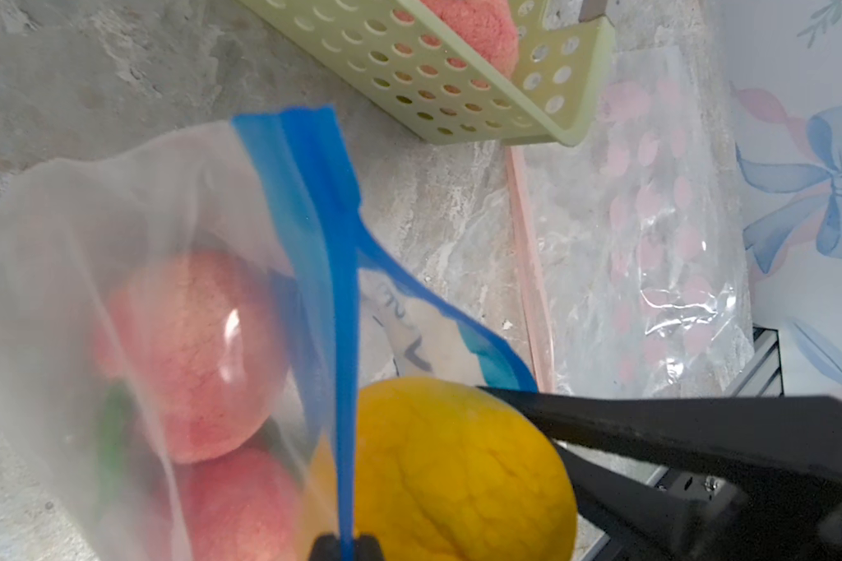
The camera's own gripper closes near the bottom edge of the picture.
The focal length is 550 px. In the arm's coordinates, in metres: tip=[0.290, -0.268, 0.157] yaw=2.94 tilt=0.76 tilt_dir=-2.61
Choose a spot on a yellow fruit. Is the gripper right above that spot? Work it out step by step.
Yellow fruit: at (466, 507)
Spot straight below the gripper: (132, 389)
Gap right in the picture ≈ 0.020 m
Gap up in the picture ≈ 0.006 m (measured in the arm's xy plane; from this camera angle, the point appears below the landing spot)
Picture right, in the arm's axes = (cos(yaw), sin(yaw)) = (cos(2.94), sin(2.94)) = (-0.980, 0.200)
Picture up, in the arm's axes = (-sin(yaw), cos(yaw)) = (-0.200, -0.980)
Move = gap right × picture right + gap up × picture up = 0.020 × (-0.980, 0.200) + 0.006 × (-0.200, -0.980) = (-0.021, -0.002) m
Target = tip + move = (0.290, -0.268) + (-0.021, -0.002) = (0.269, -0.270) m
Distance to move = √((-0.021)² + (-0.002)²) = 0.021 m
Lined up (within 0.02 m)? 0.021 ≥ 0.02, so no
